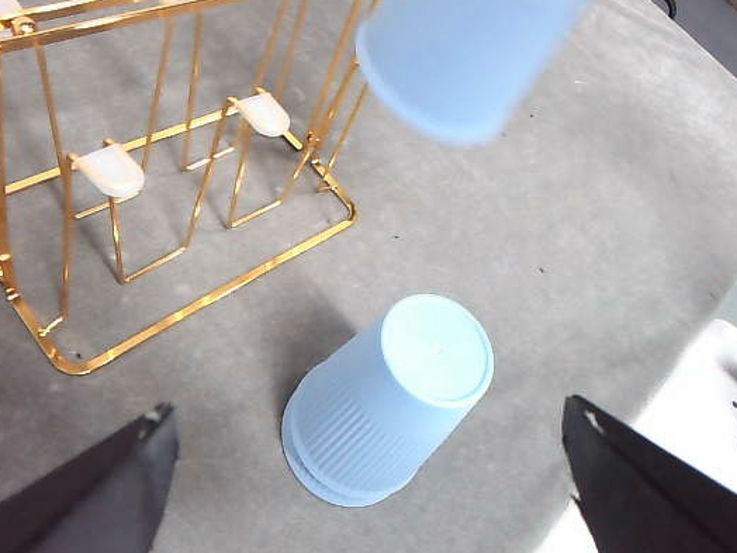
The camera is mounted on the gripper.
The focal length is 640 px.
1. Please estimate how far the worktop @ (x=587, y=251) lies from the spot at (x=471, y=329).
Straight line: 11.8 inches.
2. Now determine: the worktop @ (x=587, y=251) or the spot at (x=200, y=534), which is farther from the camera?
The worktop @ (x=587, y=251), it's more distant.
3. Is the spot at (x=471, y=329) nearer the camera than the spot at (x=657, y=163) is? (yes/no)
yes
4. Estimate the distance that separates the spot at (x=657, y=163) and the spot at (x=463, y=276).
12.4 inches
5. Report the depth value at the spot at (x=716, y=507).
It's roughly 3.2 inches from the lens.
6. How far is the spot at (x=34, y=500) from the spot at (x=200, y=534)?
My estimate is 10.7 inches.
